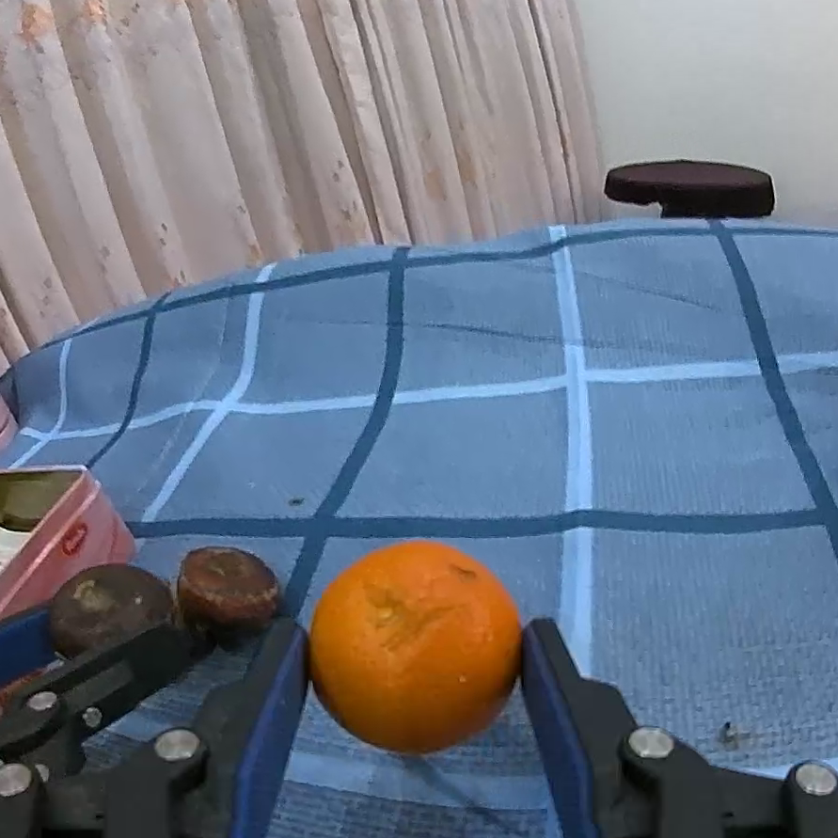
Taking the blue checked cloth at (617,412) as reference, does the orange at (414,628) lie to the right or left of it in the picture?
Left
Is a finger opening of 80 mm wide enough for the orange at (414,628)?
Yes
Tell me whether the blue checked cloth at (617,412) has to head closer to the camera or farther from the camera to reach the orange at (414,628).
Closer
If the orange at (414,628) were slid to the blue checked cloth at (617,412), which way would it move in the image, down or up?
Up
